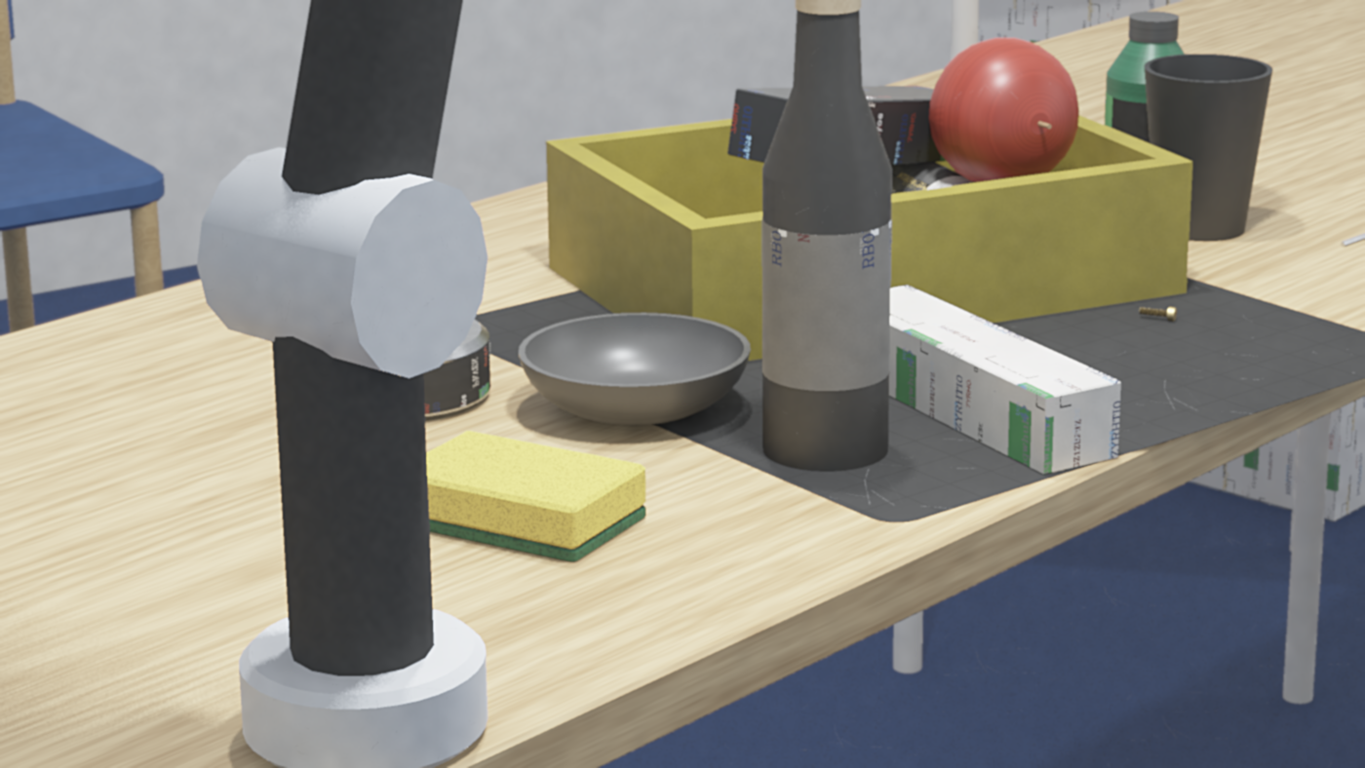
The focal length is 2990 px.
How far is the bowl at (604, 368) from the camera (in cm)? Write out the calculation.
True size: about 10.7 cm
Edges: (523, 368), (744, 368)
Apparent size = 744 - 523 = 221 px
Distance = focal length * true size / apparent size = 2990 * 10.7 / 221 = 144.8 cm
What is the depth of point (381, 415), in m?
1.075
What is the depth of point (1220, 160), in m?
1.728
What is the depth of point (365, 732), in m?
1.091
